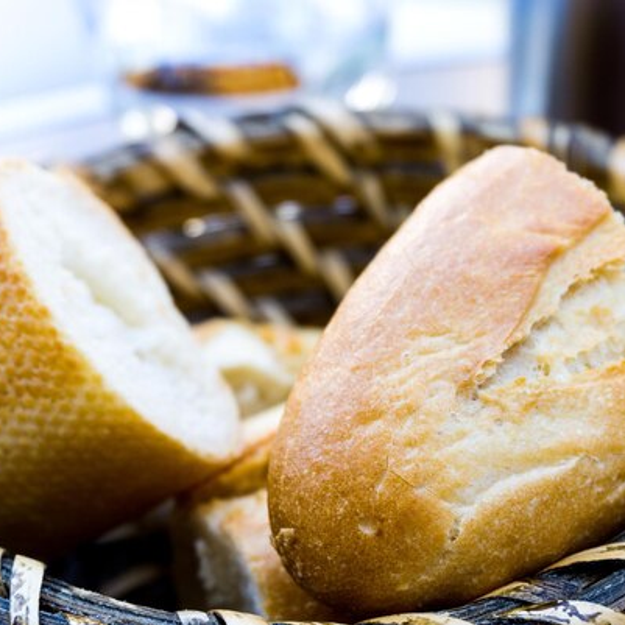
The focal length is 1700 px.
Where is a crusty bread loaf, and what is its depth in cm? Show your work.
Location: (483, 395)
Edge pixels: (324, 600), (619, 217)
Apparent span = √((619 - 324)² + (600 - 217)²) = 483 px
Physical span ≈ 10.0 cm
Distance from the camera = focal length · physical span / apparent span = 1700 · 10.0 / 483 = 35.2 cm
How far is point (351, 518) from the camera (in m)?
0.345
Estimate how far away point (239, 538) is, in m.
0.397
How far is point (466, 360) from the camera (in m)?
0.350
